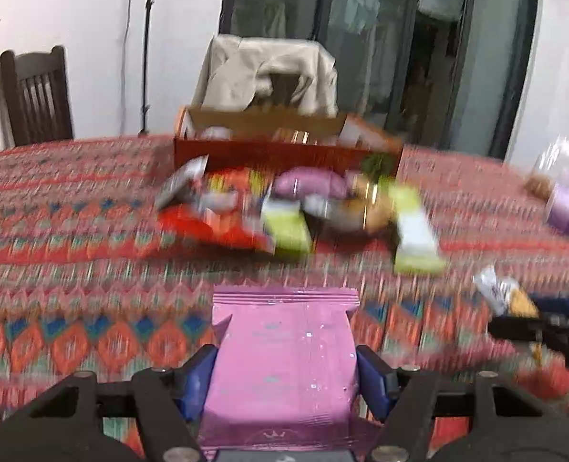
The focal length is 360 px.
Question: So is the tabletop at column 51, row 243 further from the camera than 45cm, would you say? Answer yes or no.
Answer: No

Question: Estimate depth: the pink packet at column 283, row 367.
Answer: 12cm

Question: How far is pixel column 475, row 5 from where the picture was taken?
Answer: 191cm

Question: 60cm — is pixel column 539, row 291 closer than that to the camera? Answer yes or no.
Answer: Yes

